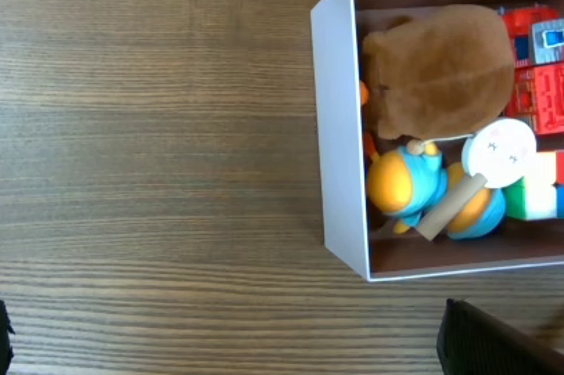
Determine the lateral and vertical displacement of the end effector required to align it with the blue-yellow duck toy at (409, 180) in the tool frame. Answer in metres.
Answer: You'd move 0.128 m right and 0.078 m down.
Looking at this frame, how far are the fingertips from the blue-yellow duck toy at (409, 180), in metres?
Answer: It's 0.256 m.
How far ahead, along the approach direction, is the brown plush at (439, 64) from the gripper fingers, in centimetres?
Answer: Around 21.5 cm to go.
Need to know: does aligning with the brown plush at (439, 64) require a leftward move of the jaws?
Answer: no
